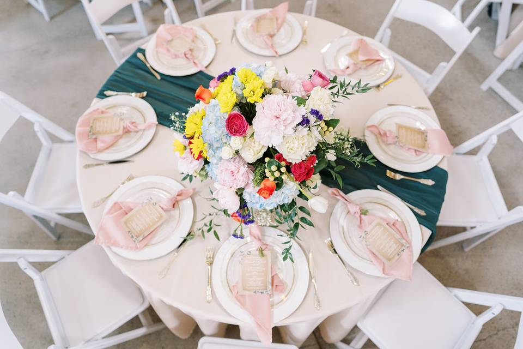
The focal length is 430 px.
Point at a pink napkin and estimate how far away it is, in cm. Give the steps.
Location: (260, 300)
Opposite edges: (256, 224), (262, 342)
Size in the image = √((262 − 256)² + (342 − 224)²) = 118 px
True size ≈ 36.1 cm
Distance from the camera = focal length × true size / size in the image = 430 × 36.1 / 118 = 131.6 cm
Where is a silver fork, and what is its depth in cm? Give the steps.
Location: (208, 272)
Opposite edges: (208, 302), (210, 246)
Size in the image = √((210 − 208)² + (302 − 246)²) = 56 px
True size ≈ 18.3 cm
Distance from the camera = focal length × true size / size in the image = 430 × 18.3 / 56 = 140.5 cm
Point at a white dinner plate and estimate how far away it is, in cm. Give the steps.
Location: (283, 268)
Opposite edges: (213, 268), (308, 280)
Size in the image = √((308 − 213)² + (280 − 268)²) = 96 px
True size ≈ 30.5 cm
Distance from the camera = focal length × true size / size in the image = 430 × 30.5 / 96 = 136.6 cm
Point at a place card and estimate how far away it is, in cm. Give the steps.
Location: (384, 241)
Opposite edges: (369, 227), (399, 257)
Size in the image = √((399 − 369)² + (257 − 227)²) = 42 px
True size ≈ 14.0 cm
Distance from the camera = focal length × true size / size in the image = 430 × 14.0 / 42 = 143.3 cm
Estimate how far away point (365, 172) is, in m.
1.577
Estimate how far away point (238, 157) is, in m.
1.173
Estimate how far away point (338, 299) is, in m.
1.365
